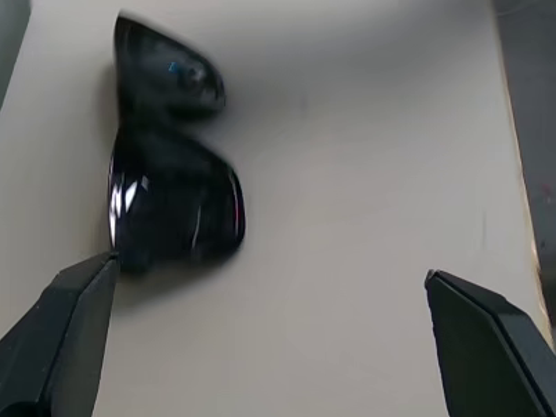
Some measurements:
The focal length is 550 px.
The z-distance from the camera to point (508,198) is 23.3cm.
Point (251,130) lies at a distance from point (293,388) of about 12.1cm.
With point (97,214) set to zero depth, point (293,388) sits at -3.8cm.
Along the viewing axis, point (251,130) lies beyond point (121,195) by 6.0cm.
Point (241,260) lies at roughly 19.8cm from the camera.
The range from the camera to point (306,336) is 18.1cm.
